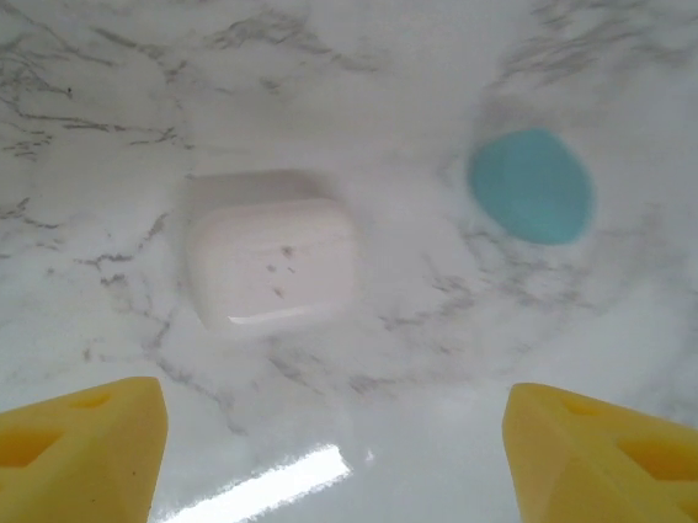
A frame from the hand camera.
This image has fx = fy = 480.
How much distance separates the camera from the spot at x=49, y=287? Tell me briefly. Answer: 0.142 m.
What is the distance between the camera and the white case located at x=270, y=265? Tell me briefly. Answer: Roughly 0.153 m from the viewpoint.
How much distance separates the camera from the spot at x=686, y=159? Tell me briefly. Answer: Somewhere near 0.299 m.
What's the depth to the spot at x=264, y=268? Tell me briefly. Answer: Around 0.152 m.
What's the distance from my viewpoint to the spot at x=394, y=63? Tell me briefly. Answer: Its depth is about 0.196 m.
